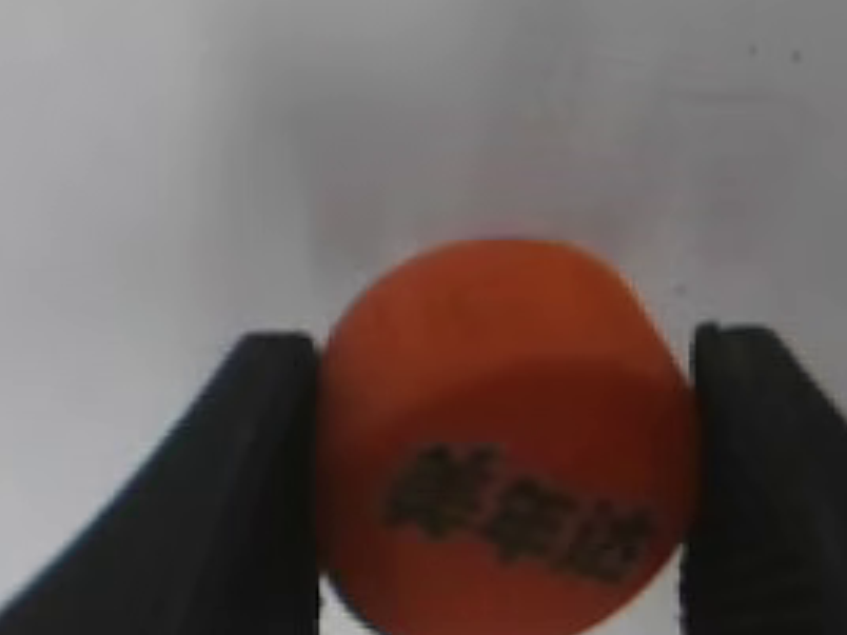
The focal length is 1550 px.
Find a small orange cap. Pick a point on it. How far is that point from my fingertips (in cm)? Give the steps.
Where the fingertips would meet: at (510, 457), depth ≈ 12.1 cm
Small orange cap: at (507, 447), depth ≈ 10.4 cm
Ahead = object depth - fingertip depth = 10.4 - 12.1 = -1.7 cm
Right of the fingertips ≈ 0.0 cm
Down from the fingertips ≈ -0.4 cm
Distance = √(ahead² + right² + down²) = √((-1.7)² + 0.0² + (-0.4)²) = 1.7 cm
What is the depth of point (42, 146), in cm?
13.9
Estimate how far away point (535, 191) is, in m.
0.138
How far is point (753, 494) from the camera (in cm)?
9.4
